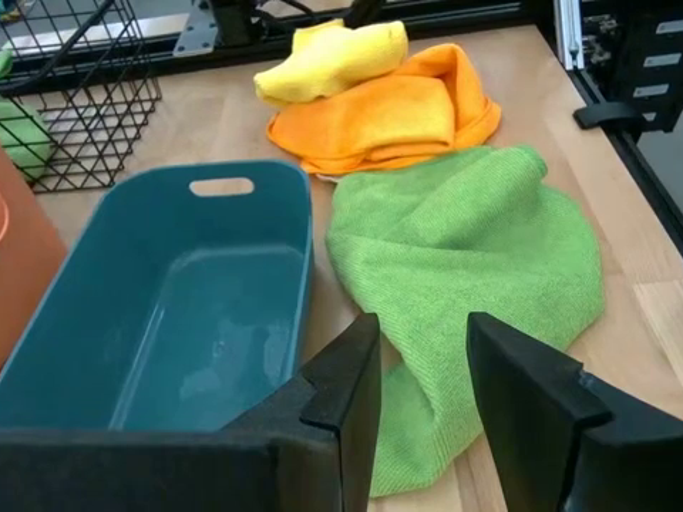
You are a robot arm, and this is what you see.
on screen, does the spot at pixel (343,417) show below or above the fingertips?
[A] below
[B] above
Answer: A
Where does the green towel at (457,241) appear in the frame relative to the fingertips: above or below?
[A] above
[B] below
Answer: A
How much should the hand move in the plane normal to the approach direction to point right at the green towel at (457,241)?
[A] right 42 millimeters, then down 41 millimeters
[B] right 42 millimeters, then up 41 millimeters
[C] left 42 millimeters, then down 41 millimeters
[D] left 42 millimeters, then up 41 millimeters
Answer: A
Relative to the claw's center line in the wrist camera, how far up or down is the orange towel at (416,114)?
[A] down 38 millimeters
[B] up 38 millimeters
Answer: B
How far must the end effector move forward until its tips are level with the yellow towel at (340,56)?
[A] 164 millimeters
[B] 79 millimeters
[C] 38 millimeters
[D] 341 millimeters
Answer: D
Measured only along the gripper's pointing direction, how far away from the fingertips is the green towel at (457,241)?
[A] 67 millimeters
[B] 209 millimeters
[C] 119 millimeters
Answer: B
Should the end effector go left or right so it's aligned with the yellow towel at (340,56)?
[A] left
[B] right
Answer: A
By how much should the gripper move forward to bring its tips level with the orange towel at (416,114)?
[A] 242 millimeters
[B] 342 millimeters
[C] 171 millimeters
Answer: B
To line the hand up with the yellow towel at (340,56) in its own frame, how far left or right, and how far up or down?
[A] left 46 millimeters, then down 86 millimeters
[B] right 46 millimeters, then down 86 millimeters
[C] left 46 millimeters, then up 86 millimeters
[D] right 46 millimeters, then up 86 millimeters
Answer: C
